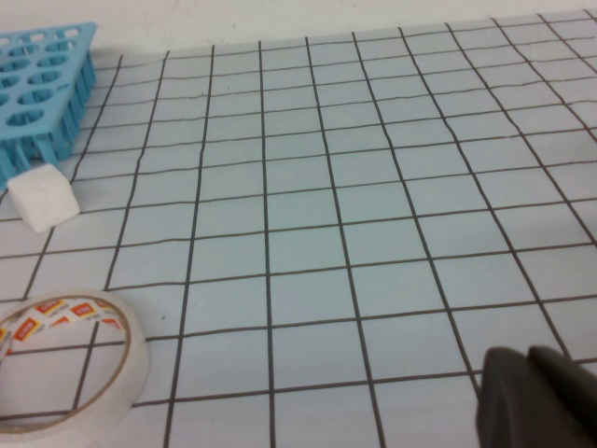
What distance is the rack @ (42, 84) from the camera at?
about 0.392 m

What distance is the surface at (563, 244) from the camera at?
about 0.308 m

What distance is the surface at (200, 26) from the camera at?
about 0.506 m

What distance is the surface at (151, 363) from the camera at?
about 0.266 m

